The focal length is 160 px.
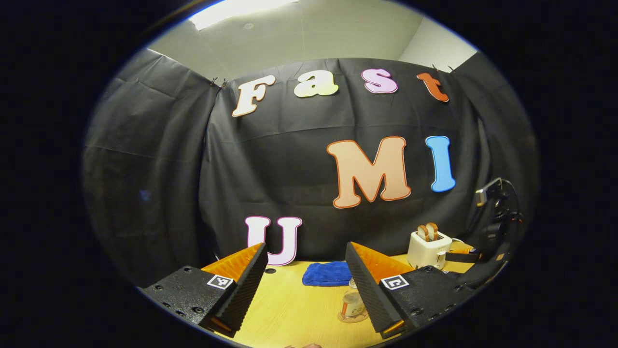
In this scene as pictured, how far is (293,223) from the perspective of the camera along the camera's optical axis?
662mm

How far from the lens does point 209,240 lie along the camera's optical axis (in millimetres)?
725

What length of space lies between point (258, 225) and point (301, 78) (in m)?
0.969

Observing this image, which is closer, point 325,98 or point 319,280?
point 319,280

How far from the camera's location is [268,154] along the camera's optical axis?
0.713 meters

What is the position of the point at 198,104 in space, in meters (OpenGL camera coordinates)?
(-0.772, 0.565, -0.756)

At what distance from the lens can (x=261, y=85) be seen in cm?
81.8

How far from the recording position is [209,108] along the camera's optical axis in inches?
33.53

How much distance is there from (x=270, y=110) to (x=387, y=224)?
86.6cm

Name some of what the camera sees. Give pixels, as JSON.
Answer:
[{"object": "thin round wooden coaster", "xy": [348, 320]}]

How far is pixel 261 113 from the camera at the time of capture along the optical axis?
765 mm

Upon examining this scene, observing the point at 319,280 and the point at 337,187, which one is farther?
the point at 337,187

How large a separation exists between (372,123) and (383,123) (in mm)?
54

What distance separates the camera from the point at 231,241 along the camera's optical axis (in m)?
0.711

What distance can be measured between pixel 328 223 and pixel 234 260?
57.5 centimetres

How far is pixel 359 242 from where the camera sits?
0.613 meters

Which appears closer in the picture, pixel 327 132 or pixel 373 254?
pixel 373 254

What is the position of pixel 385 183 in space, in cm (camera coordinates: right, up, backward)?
(31.9, -3.4, -58.9)
